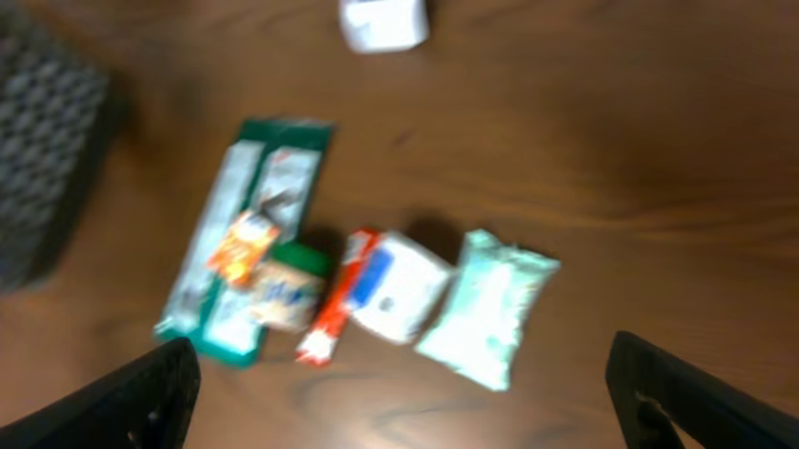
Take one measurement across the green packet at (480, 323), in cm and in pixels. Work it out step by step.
Actual size ≈ 13.4 cm
Endpoints: (459, 373), (513, 246)
Apparent size = √((513 − 459)² + (373 − 246)²) = 138 px
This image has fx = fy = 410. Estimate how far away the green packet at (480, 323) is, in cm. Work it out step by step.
Distance = focal length × actual size ÷ apparent size = 410 × 13.4 ÷ 138 = 39.8 cm
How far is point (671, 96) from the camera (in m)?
0.413
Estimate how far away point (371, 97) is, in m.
0.511
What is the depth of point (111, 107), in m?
0.603
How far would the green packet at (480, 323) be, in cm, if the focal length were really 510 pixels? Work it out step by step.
Distance = focal length × actual size ÷ apparent size = 510 × 13.4 ÷ 138 = 49.5 cm
